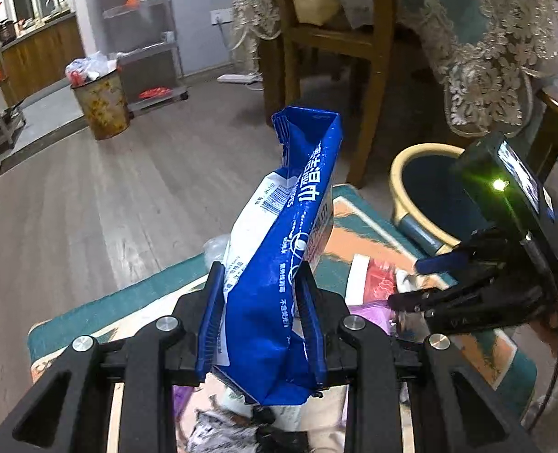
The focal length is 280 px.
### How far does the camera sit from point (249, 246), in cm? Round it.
13

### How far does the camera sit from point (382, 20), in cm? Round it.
44

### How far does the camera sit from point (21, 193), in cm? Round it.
84

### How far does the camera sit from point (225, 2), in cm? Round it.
121

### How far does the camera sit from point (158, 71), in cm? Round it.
124

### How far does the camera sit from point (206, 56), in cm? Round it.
139

